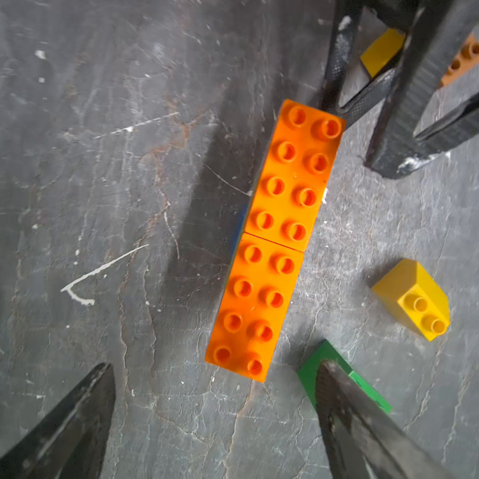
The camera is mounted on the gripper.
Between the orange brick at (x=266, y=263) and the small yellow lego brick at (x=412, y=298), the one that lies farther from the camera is the small yellow lego brick.
